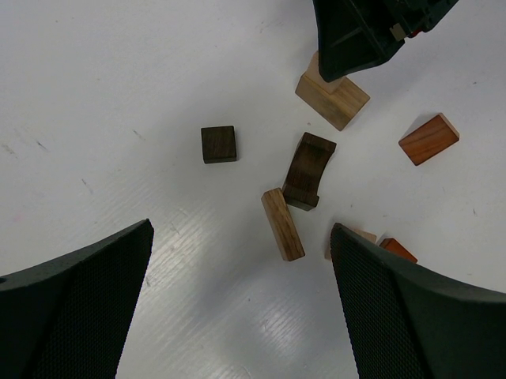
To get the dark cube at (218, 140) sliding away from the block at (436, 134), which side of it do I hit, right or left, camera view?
right

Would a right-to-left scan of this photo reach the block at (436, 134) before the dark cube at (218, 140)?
yes

